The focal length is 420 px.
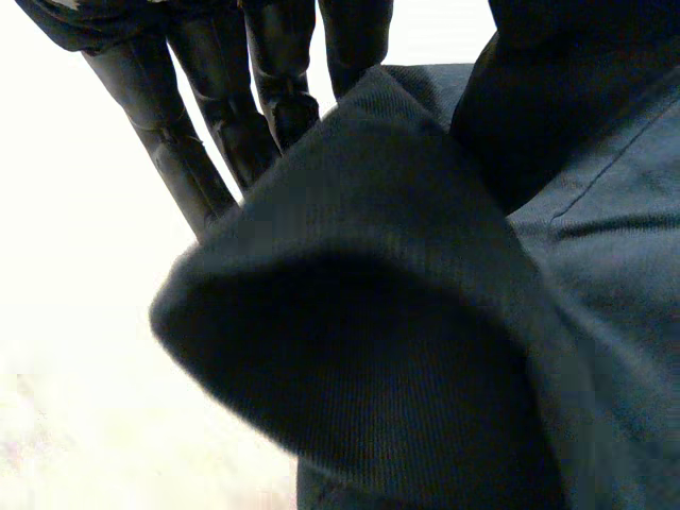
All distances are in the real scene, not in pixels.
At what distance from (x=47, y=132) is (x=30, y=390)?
0.336 meters

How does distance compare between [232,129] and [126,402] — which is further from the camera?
[126,402]

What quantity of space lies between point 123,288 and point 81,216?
11.1 centimetres

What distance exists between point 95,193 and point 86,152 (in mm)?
56

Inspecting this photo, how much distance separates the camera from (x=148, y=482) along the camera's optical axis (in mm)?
572

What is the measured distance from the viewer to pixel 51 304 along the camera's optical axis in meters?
0.541

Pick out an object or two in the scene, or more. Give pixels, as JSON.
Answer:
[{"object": "garment", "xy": [404, 318]}]

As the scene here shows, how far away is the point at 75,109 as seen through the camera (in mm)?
552

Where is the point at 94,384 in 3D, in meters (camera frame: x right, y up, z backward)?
(-0.332, -0.169, -0.557)

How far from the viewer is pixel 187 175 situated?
11.7 cm

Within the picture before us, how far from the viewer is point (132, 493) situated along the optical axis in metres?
0.566

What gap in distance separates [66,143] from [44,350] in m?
0.272

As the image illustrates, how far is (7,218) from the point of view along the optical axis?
527 mm

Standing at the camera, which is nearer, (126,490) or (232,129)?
(232,129)

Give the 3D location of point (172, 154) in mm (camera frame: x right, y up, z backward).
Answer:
(-47, 29, -115)

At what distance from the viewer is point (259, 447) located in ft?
2.011

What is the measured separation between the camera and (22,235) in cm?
53.2
